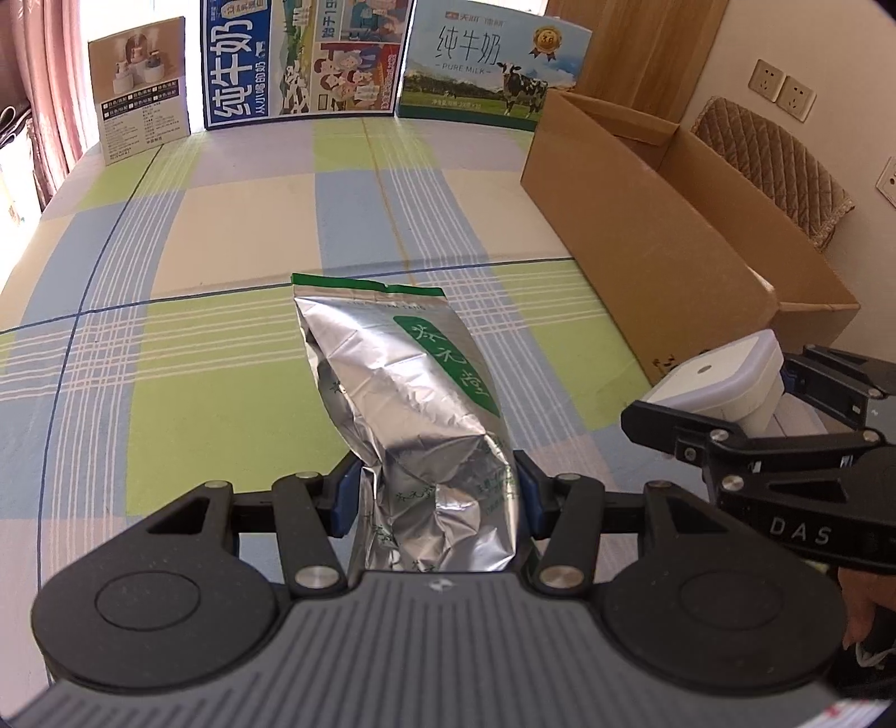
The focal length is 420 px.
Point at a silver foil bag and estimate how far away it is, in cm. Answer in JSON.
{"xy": [406, 387], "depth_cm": 13.6}
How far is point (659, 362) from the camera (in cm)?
29.1
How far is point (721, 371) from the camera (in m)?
0.139
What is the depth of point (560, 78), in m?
0.526
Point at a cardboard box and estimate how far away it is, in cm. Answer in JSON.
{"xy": [689, 256], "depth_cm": 24.6}
